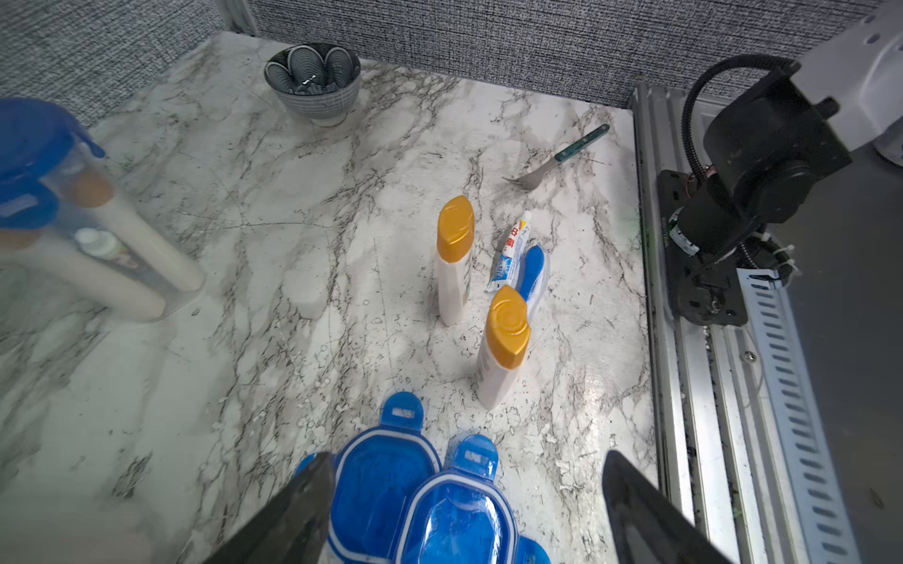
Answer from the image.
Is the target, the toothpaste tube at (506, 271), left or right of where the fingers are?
Right
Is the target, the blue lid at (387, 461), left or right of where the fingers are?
Left
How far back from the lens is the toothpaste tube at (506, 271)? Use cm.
30.4 cm
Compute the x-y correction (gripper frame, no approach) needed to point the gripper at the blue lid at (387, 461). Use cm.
Left 5.5 cm, down 12.4 cm
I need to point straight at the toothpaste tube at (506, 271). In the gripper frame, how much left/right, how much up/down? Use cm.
Right 4.3 cm, down 3.7 cm
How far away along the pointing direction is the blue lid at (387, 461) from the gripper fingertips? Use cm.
9.1 cm
